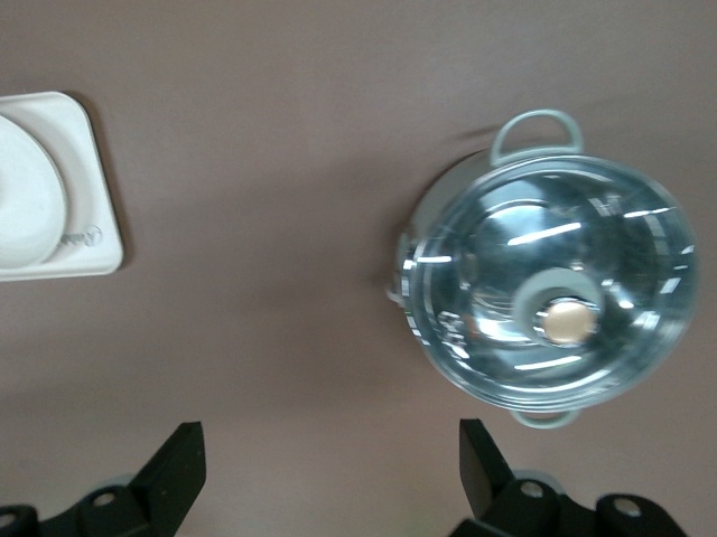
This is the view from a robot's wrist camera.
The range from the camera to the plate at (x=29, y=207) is 55 centimeters.
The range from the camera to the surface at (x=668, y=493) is 59 centimeters.
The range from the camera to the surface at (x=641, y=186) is 34 centimeters.
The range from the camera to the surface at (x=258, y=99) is 48 centimeters.
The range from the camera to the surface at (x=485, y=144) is 47 centimeters.
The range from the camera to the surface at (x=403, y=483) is 63 centimeters.
